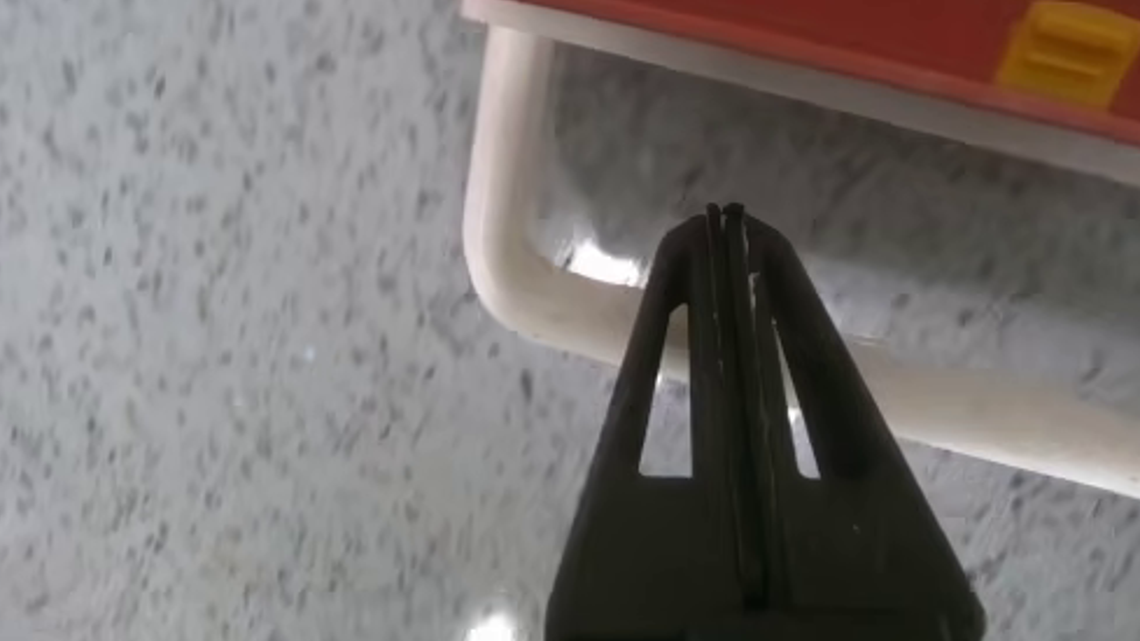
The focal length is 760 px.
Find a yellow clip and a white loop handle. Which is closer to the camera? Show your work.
Yellow clip: pixel (1068, 50), depth ≈ 12.7 cm
White loop handle: pixel (514, 199), depth ≈ 15.2 cm
Comparison: 12.7 < 15.2
Closer: yellow clip
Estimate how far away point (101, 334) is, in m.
0.18
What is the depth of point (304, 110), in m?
0.16
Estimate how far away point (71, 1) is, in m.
0.15
